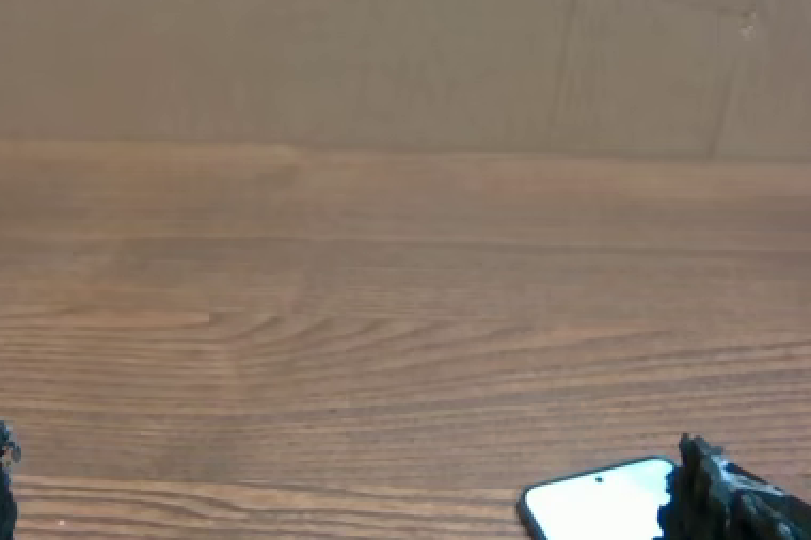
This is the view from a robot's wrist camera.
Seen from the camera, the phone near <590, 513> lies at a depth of two hundred eighty-two millimetres.
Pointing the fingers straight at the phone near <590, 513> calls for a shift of one hundred millimetres to the right and one hundred fifty-three millimetres down.
